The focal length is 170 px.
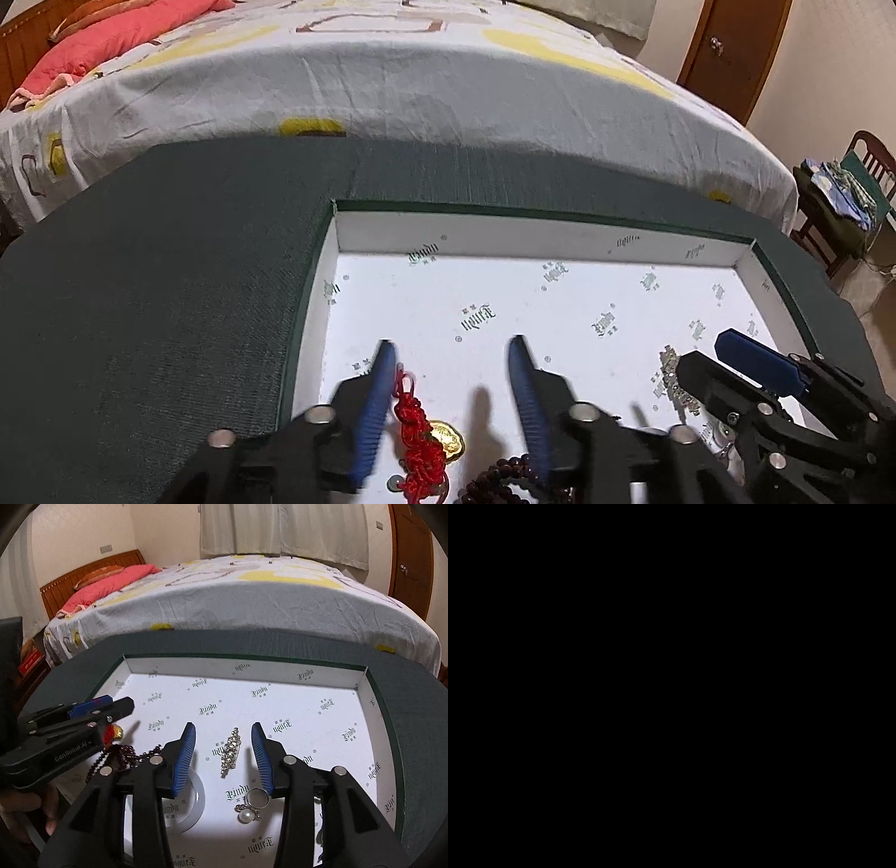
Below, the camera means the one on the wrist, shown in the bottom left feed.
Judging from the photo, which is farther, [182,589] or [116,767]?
[182,589]

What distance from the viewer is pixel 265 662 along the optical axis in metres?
0.18

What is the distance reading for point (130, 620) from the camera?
0.45 metres

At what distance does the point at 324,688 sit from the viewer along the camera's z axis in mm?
176

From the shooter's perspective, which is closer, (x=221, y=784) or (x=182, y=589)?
(x=221, y=784)

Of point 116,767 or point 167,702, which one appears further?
point 167,702

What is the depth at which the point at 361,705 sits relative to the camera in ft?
0.49

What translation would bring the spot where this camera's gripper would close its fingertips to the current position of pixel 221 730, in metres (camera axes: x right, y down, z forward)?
(-0.003, 0.006, 0.031)

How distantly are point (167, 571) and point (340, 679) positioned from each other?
1266 millimetres

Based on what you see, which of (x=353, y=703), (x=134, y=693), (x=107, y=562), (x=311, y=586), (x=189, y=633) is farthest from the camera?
(x=107, y=562)

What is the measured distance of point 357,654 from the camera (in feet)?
0.81

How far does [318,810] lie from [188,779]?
0.359 feet

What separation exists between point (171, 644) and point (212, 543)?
1588mm

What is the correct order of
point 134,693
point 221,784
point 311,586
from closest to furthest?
point 221,784 < point 134,693 < point 311,586

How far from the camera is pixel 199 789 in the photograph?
11.5 cm

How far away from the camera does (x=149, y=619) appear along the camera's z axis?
42.4 cm

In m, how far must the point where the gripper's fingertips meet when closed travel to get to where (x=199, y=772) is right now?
0.04

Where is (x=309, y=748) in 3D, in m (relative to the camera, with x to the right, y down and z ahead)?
(0.076, 0.056, 0.133)

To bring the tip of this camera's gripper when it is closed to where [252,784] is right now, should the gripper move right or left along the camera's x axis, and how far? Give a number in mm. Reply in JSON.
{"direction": "right", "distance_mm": 22}

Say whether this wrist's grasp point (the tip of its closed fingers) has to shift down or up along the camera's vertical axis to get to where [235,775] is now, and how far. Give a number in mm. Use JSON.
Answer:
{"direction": "down", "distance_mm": 37}

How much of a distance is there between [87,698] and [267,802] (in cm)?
22.9

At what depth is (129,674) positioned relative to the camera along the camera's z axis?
0.24 m

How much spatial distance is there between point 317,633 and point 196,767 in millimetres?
330

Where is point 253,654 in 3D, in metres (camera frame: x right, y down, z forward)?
(0.032, -0.033, 0.182)

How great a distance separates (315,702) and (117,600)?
70.1 cm

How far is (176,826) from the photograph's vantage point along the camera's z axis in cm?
9.4

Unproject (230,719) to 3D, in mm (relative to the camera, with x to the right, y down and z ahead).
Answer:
(7, 34, 168)
